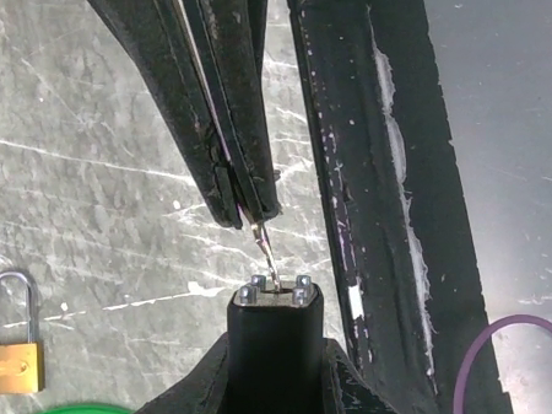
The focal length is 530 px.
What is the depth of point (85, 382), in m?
0.49
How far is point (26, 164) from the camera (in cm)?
50.8
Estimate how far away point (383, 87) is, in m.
0.49
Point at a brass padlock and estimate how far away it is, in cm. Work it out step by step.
Pixel: (11, 363)
Edge pixels: (7, 270), (11, 393)
Size in pixels = √((11 - 7)² + (393 - 270)²) = 123 px
Physical size ≈ 11.6 cm
Distance = focal length · physical size / size in pixels = 530 · 11.6 / 123 = 50.0 cm
